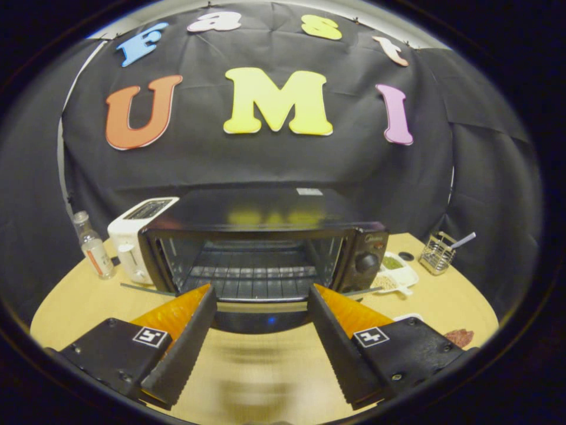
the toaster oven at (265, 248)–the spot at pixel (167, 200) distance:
30.4 centimetres
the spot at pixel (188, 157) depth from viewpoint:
51.9 centimetres
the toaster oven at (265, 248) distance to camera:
44.1 centimetres
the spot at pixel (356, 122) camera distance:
56.7 centimetres
